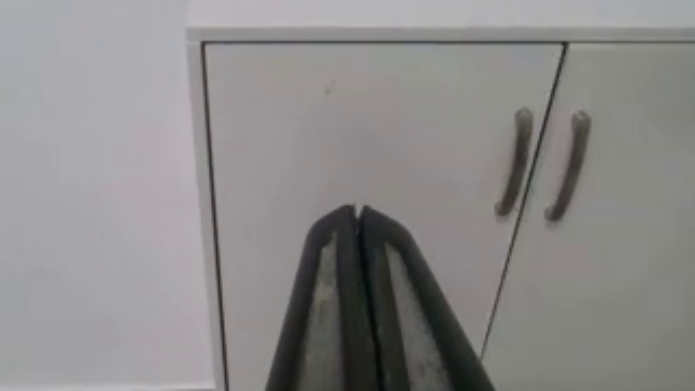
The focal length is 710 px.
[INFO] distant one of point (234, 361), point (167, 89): Point (167, 89).
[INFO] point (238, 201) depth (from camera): 18.2 inches.
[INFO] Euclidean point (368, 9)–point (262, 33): 2.6 inches.
